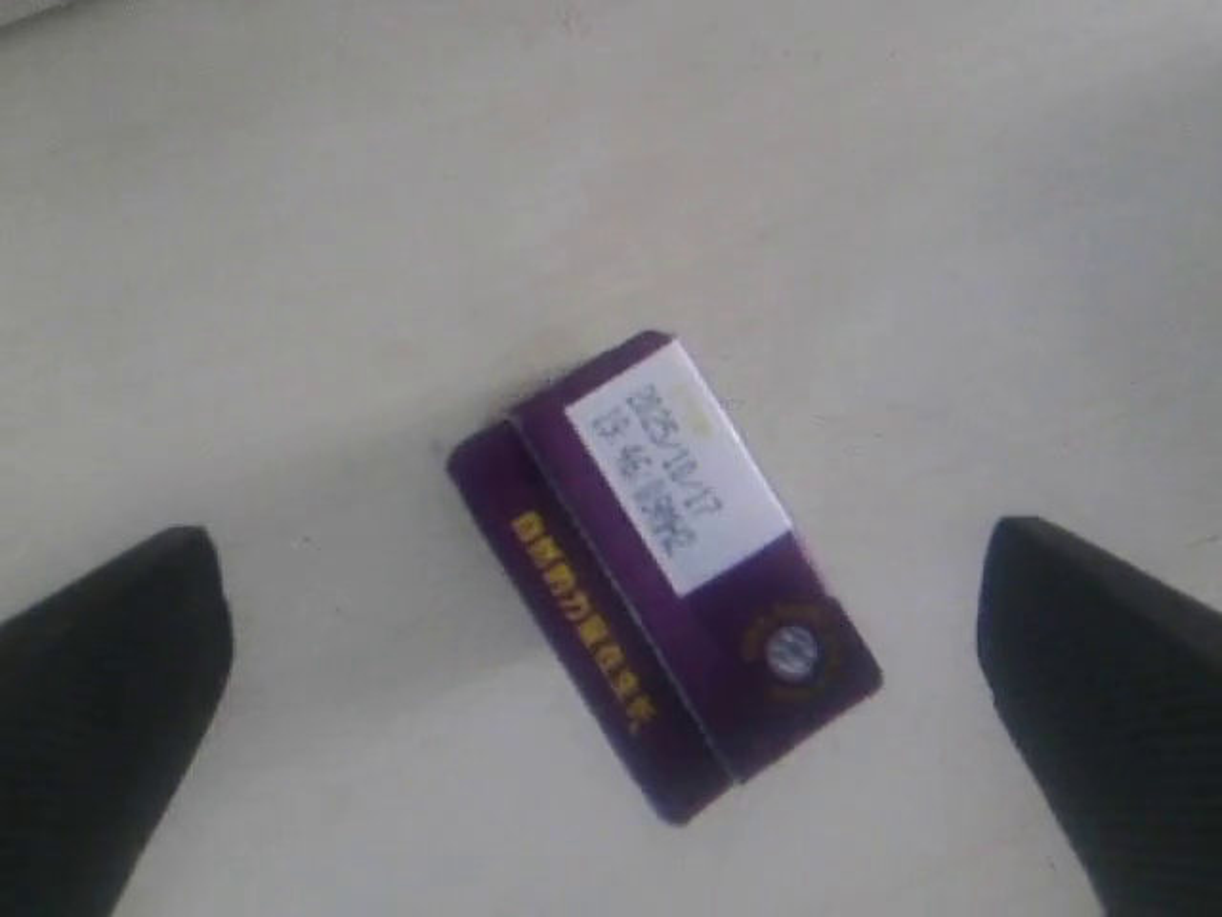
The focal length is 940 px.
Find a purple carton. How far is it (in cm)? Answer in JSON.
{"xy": [621, 501], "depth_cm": 10.6}
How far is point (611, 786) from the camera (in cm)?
19.3
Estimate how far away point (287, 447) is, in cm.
19.1
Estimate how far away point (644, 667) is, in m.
0.108
